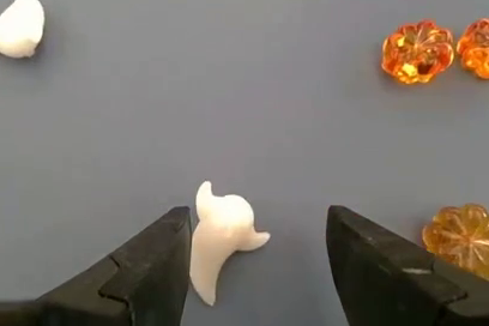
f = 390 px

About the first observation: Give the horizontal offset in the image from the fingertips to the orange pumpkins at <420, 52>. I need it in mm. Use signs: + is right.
+60
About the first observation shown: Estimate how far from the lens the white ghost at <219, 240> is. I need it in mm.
116
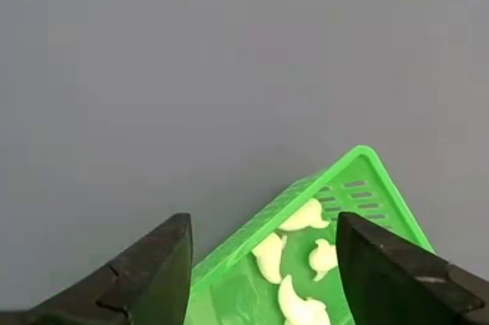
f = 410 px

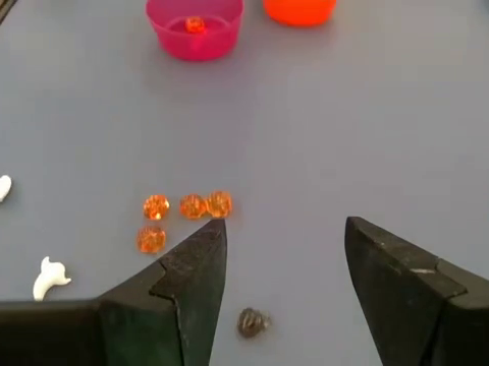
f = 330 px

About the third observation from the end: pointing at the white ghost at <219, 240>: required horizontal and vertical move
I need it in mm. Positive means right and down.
(-11, +7)
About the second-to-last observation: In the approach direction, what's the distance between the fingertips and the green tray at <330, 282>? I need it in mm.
103
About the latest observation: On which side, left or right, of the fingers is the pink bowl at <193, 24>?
left
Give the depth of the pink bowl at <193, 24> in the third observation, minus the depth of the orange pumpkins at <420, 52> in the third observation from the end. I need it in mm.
290
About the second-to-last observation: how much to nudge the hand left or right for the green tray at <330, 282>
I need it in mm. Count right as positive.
+52
